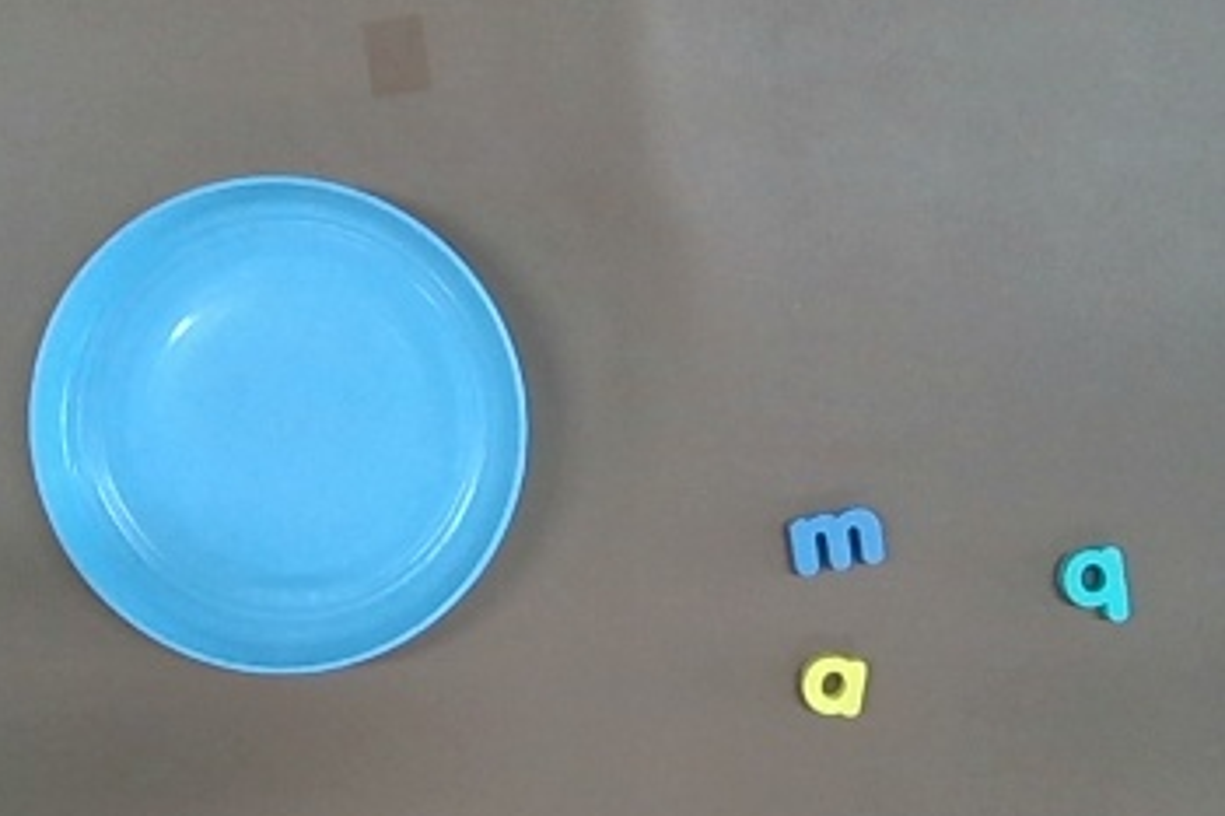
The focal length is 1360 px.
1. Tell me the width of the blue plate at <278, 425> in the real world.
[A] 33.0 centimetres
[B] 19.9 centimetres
B
